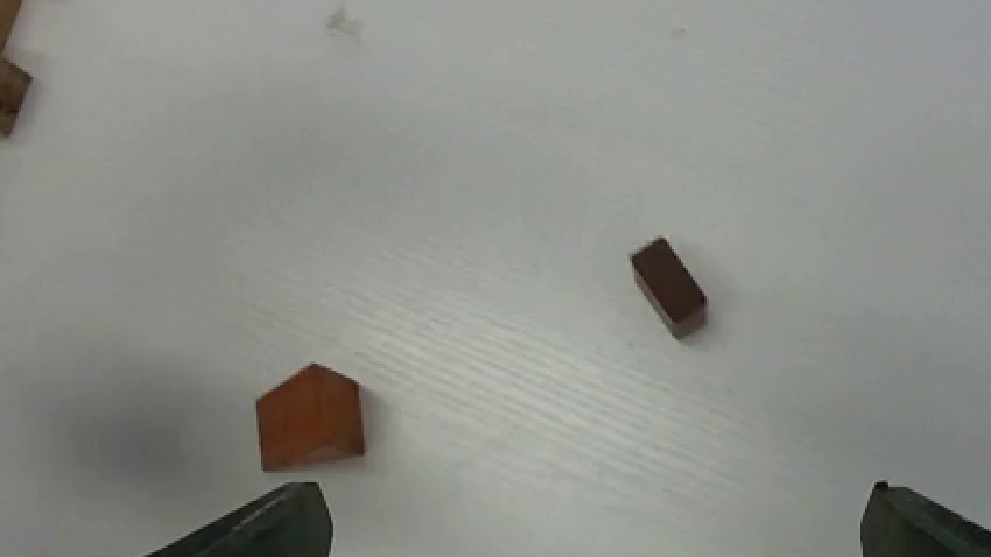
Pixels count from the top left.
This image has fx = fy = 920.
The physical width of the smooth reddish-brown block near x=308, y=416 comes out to 1.5 inches.
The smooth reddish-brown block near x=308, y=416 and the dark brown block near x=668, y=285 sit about 5.4 inches from each other.
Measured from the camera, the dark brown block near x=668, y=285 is 12.5 inches away.
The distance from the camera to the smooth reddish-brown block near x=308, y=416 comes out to 13.1 inches.
